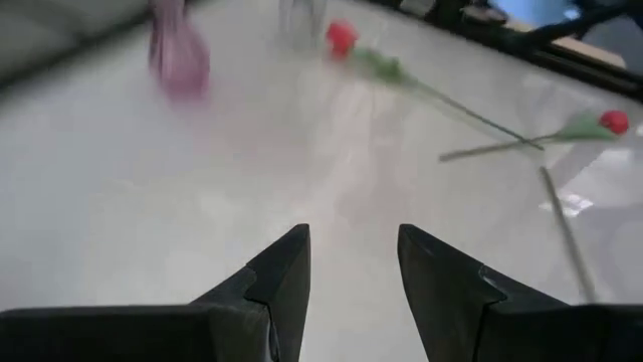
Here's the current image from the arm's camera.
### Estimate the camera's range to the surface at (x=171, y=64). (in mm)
about 325 mm

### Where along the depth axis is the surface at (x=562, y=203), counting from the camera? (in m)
about 0.363 m

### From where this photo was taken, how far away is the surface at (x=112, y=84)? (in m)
about 0.363 m

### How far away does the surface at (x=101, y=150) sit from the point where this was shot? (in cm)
about 30.7 cm

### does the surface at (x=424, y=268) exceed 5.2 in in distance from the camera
no

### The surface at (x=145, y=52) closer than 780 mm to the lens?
yes

